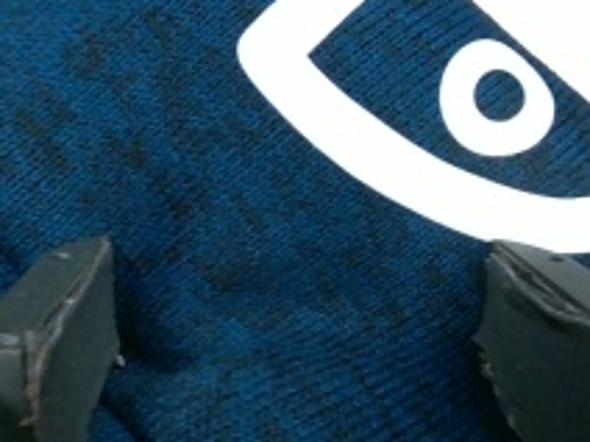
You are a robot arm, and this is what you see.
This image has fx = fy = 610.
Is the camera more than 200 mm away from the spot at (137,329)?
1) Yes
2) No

2)

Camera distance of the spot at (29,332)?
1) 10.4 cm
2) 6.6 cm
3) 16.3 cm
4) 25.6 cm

2)

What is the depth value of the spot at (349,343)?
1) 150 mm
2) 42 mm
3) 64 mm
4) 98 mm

4)

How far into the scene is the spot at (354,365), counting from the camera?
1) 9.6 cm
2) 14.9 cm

1)

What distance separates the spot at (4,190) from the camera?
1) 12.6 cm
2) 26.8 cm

1)

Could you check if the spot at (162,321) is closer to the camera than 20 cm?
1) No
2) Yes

2)

